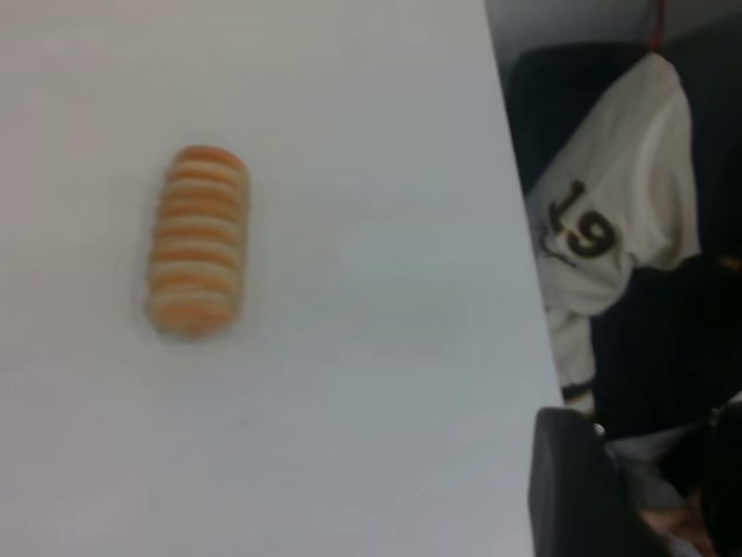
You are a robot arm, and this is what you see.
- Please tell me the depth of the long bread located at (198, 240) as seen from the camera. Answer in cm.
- 47.0 cm.
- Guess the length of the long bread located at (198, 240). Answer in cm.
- 14.1 cm.
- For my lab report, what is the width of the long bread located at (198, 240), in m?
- 0.063 m.
